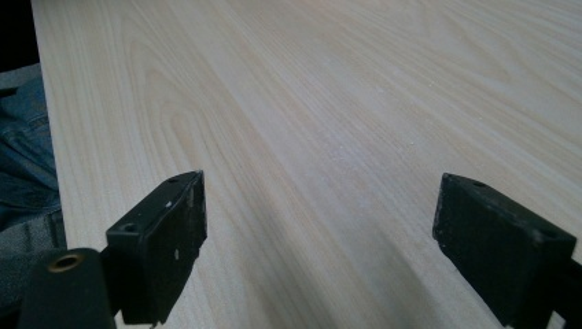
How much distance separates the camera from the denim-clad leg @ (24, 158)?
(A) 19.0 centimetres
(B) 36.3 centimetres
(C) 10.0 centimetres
B
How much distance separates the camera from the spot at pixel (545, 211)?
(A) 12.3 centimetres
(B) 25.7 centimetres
A
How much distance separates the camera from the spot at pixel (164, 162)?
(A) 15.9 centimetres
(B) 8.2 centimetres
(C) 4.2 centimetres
A
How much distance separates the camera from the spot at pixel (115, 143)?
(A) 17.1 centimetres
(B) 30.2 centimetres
A
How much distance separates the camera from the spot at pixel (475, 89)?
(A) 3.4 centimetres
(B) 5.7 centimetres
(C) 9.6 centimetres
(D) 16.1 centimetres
D
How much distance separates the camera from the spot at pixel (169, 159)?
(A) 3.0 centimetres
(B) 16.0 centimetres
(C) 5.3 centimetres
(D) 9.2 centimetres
B
